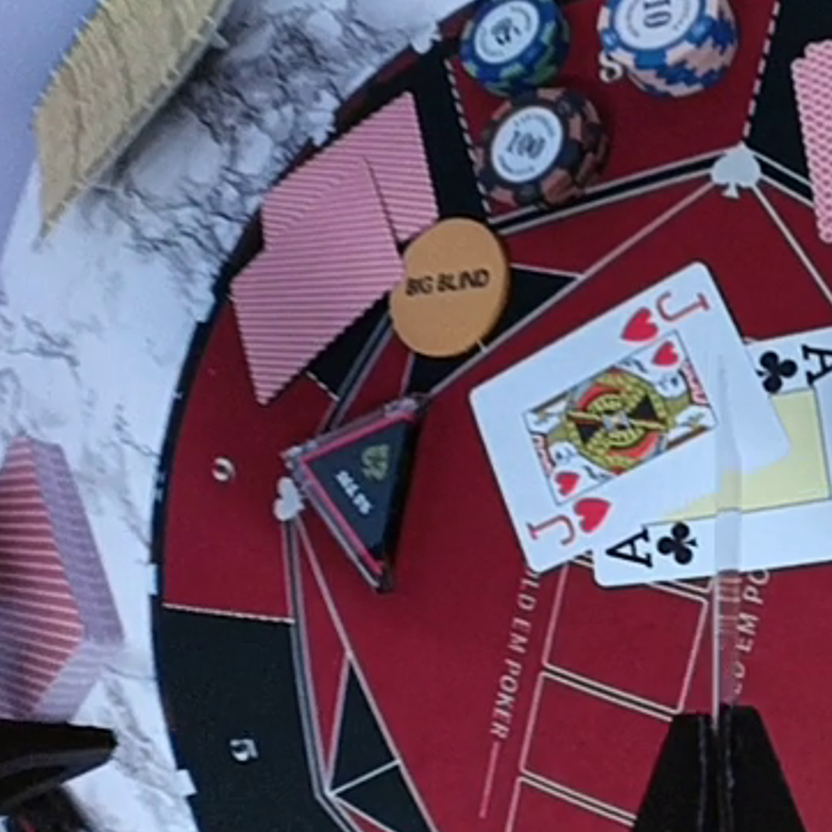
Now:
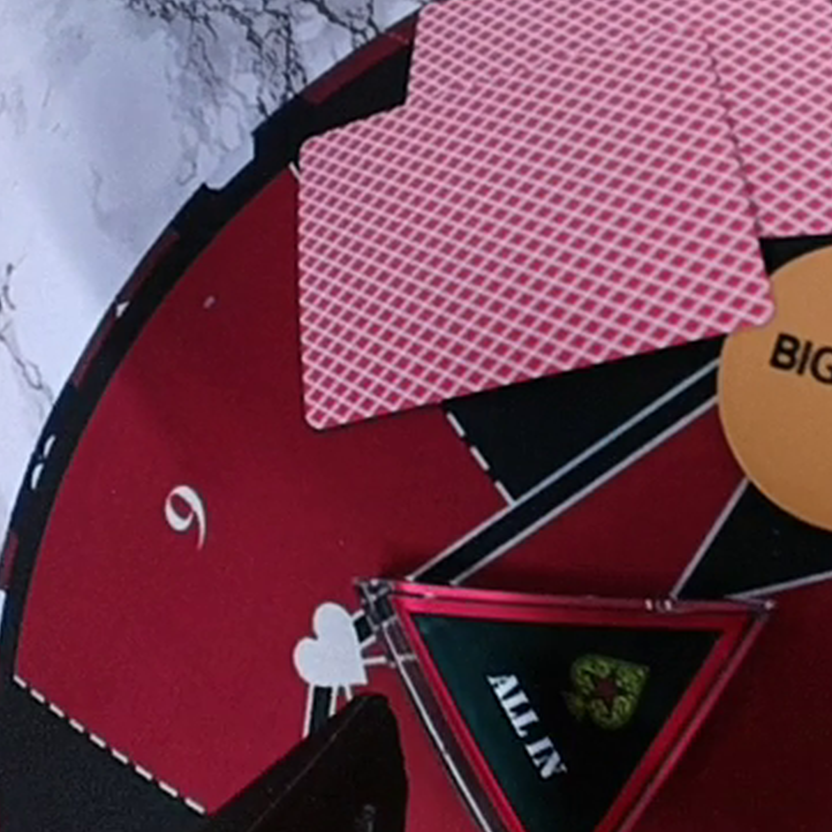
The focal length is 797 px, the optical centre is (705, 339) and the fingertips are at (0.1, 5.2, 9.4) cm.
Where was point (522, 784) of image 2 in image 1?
[356, 520]
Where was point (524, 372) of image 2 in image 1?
[326, 341]
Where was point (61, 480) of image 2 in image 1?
[168, 490]
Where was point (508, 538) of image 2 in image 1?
[338, 415]
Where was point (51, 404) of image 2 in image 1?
[158, 457]
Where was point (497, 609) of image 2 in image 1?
[332, 443]
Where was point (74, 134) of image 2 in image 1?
[132, 325]
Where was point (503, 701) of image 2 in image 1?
[342, 484]
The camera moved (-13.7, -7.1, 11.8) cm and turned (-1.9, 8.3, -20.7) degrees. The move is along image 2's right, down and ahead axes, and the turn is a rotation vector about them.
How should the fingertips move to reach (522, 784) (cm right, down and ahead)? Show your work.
In image 1: (356, 520)
Lens distortion: too large to triangulate
Depth ≈ 11.4 cm
Right of the camera ≈ -3.0 cm
Down from the camera ≈ 7.3 cm
Offset = (right, down, depth) - fingertips = (-3.0, 7.3, 11.4) - (0.1, 5.2, 9.4) = (-3.1, 2.1, 2.0) cm
Would closing now pinch that exact spot? no
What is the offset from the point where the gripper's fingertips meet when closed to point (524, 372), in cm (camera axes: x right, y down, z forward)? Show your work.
In image 1: (326, 341)
Lens distortion: too large to triangulate
Depth ≈ 13.4 cm
Right of the camera = (x - centre x) · depth / focal length = (524 - 705) · 13.4 / 797 = -3.0 cm
Down from the camera = (y - centre y) · depth / focal length = (372 - 339) · 13.4 / 797 = 0.6 cm
Offset = (right, down, depth) - fingertips = (-3.0, 0.6, 13.4) - (0.1, 5.2, 9.4) = (-3.1, -4.6, 4.0) cm
Would closing now pinch that exact spot? no
